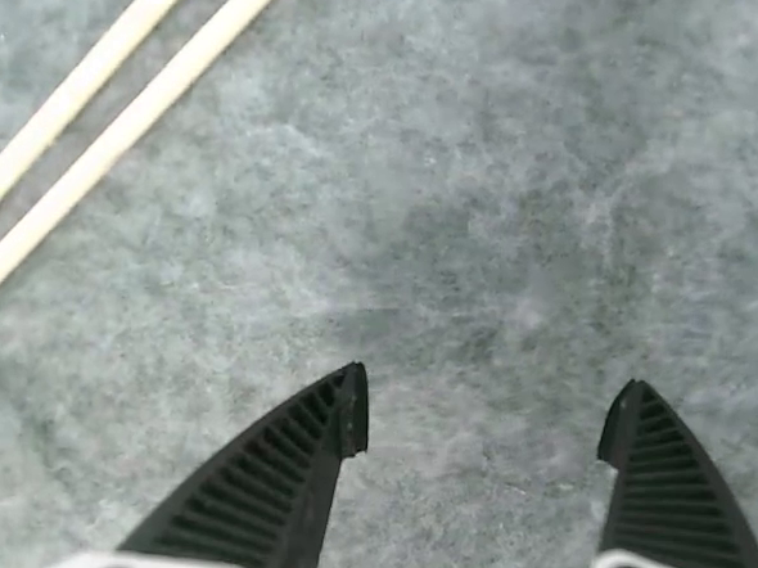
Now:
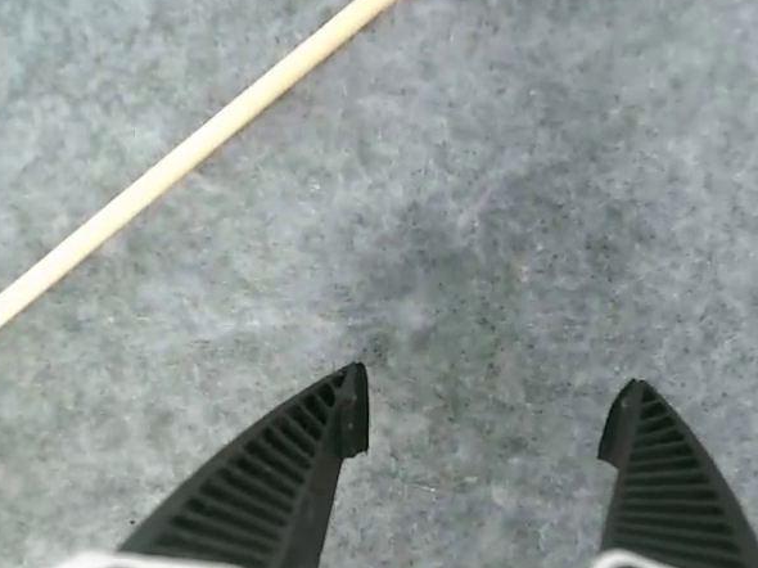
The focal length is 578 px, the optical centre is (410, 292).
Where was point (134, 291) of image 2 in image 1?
[223, 257]
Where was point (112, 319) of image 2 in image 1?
[199, 285]
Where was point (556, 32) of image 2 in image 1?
[722, 8]
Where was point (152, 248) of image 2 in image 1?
[245, 213]
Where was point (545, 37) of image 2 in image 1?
[709, 12]
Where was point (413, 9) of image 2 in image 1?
out of view
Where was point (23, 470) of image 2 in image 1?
[97, 434]
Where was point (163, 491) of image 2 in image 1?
hidden
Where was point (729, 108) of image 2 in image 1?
out of view
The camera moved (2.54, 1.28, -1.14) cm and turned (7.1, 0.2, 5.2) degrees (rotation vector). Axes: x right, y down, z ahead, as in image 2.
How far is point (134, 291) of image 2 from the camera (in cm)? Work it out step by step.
Match in image 1: (223, 257)
Lens distortion: small
Corrected for the turn = (223, 257) rotated by (-7.1, -0.2, -5.2) degrees = (221, 346)
Parallax in x = 221 - 134 = 87 px
Pixels from centre = 221 - 410 = -189 px
Depth = (focal length * move right - pixels from centre * move ahead) / parallax = (578 * 2.54 - (-189) * (-1.14)) / 87 = (1468.12 - 215.46) / 87 = 1252.66 / 87 = 14.4 cm
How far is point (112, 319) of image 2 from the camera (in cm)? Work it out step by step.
Match in image 1: (199, 285)
Lens distortion: small
Corrected for the turn = (199, 285) rotated by (-7.1, -0.2, -5.2) degrees = (198, 376)
Parallax in x = 198 - 112 = 86 px
Pixels from centre = 198 - 410 = -212 px
Depth = (focal length * move right - pixels from centre * move ahead) / parallax = (578 * 2.54 - (-212) * (-1.14)) / 86 = (1468.12 - 241.68) / 86 = 1226.44 / 86 = 14.3 cm
